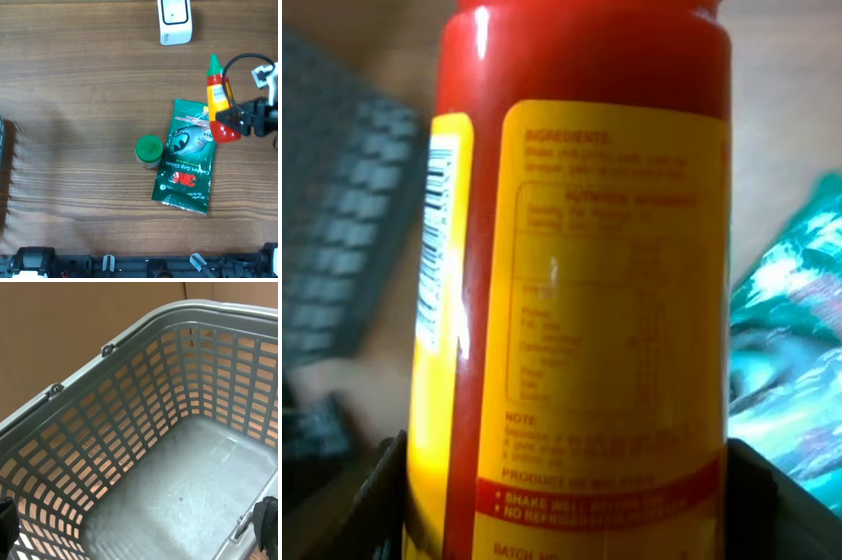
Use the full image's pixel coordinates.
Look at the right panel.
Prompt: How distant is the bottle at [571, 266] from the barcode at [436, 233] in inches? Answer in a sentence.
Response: The actual distance between the barcode at [436, 233] and the bottle at [571, 266] is close to 0.8 inches.

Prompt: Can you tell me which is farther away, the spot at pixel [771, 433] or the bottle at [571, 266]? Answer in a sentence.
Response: Of the spot at pixel [771, 433] and the bottle at [571, 266], the one with the larger depth is the spot at pixel [771, 433].

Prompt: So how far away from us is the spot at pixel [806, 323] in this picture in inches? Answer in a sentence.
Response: Relative to the camera, the spot at pixel [806, 323] sits at a depth of 10.3 inches.

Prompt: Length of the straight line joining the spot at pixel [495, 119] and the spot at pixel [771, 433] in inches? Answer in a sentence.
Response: The vector from the spot at pixel [495, 119] to the spot at pixel [771, 433] has a length of 9.9 inches.

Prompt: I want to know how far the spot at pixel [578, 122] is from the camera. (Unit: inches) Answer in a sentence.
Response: The camera depth at the spot at pixel [578, 122] is 2.5 inches.

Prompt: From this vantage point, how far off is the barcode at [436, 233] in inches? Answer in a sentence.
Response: The distance between the lens and the barcode at [436, 233] is 2.8 inches.

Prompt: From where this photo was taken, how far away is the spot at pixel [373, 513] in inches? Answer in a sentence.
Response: Along the camera's viewing axis, the spot at pixel [373, 513] is 3.0 inches out.

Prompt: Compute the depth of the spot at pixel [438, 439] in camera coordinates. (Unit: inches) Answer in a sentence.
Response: Looking through the camera, the spot at pixel [438, 439] is about 2.8 inches away.

